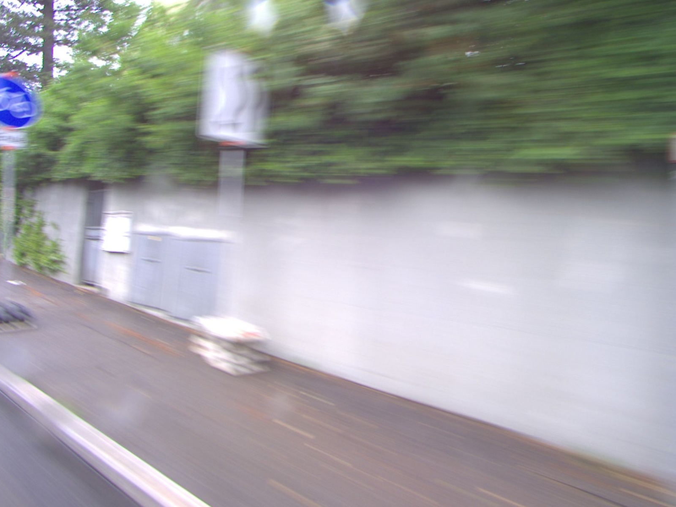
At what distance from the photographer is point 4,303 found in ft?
22.7

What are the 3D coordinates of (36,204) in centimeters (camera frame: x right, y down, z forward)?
(-779, -121, 1137)

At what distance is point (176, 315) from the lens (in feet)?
21.6

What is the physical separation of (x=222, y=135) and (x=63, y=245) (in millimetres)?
7018

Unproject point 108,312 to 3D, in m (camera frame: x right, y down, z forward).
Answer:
(-3.66, 0.91, 6.91)

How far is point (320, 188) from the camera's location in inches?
198

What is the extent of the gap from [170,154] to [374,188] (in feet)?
12.2

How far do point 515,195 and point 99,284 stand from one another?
7934mm

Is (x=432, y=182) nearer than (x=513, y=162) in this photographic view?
No

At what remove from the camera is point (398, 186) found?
4391 millimetres

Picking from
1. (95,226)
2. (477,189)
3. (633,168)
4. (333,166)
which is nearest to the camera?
(633,168)

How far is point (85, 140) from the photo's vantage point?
281 inches

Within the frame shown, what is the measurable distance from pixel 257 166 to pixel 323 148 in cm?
106

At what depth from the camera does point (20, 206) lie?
40.0ft

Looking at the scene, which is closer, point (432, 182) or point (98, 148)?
point (432, 182)

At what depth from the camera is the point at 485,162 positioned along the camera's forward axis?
3.70 metres

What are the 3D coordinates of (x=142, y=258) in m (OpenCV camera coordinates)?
(-3.37, 0.09, 7.46)

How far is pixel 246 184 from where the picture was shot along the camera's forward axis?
19.0 ft

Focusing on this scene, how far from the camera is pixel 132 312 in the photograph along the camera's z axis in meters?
7.18

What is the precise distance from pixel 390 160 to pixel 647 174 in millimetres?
2176

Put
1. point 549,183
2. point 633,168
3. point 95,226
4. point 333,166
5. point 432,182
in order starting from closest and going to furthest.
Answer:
1. point 633,168
2. point 549,183
3. point 432,182
4. point 333,166
5. point 95,226

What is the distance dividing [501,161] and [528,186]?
0.34 metres

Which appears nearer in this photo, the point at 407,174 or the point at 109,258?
the point at 407,174
